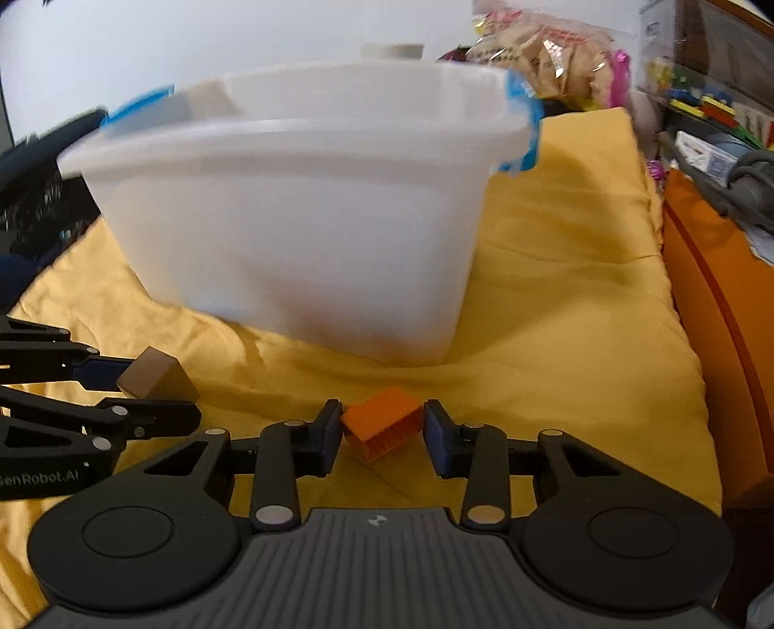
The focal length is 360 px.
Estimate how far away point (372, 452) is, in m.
0.13
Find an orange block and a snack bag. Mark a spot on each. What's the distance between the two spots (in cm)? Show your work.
Orange block: at (382, 426), depth ≈ 13.0 cm
Snack bag: at (547, 53), depth ≈ 33.1 cm
Gap in the image plane ≈ 43.9 cm
Depth gap = 33.1 − 13.0 = 20.1 cm
Straight-line distance = √(gap in the image plane² + depth gap²) = √(43.9² + 20.1²) = 48.3 cm
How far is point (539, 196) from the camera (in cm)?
30.2
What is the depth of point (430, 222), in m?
0.13
